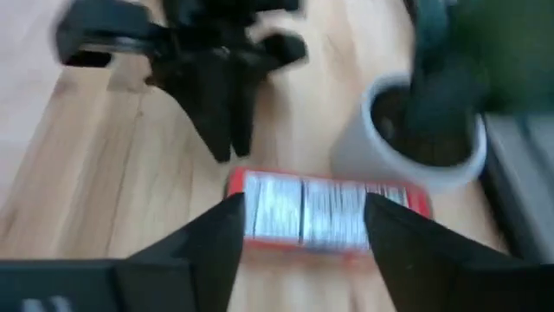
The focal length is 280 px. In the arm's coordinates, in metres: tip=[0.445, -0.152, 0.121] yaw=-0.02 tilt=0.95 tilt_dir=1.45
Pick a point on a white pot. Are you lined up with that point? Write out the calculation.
White pot: pixel (366, 160)
Where the gripper would land if lowered vertically: (269, 272)
Offset right in the image ≈ 0.067 m
Offset up in the image ≈ 0.071 m
Image right, in the arm's axes = (cos(yaw), sin(yaw)) = (cos(-0.02), sin(-0.02)) = (1.000, -0.020)
Image up, in the arm's axes = (-sin(yaw), cos(yaw)) = (0.020, 1.000)
Move = offset right × image right + offset up × image up = 0.067 × (1.000, -0.020) + 0.071 × (0.020, 1.000) = (0.068, 0.070) m
Target = tip + move = (0.445, -0.152) + (0.068, 0.070) = (0.513, -0.082) m
Distance to move = √(0.068² + 0.070²) = 0.098 m
Lined up (within 0.02 m)? 0.098 ≥ 0.02, so no
